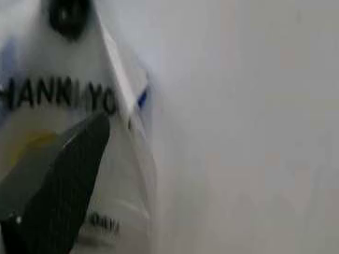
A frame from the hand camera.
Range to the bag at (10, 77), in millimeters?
From the lens, the bag at (10, 77) is about 408 mm away.
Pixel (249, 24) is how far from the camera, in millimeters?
Relative to the camera, pixel (249, 24) sits at a depth of 441 mm.
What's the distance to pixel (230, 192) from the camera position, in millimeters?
Relative to the camera, pixel (230, 192) sits at a depth of 467 mm.
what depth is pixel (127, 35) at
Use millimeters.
The camera is separated from pixel (127, 35) by 462 mm.
